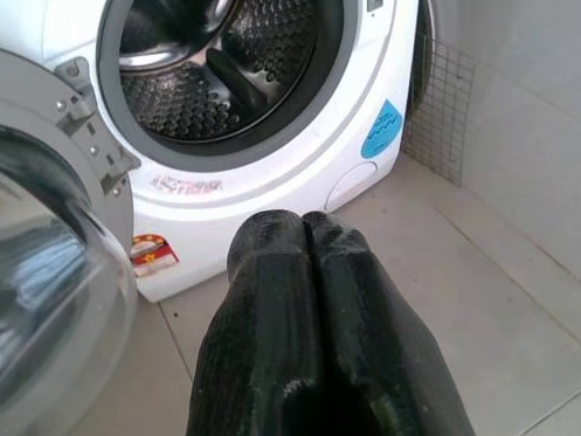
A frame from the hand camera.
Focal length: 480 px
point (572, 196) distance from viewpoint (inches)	29.7
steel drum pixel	(212, 43)
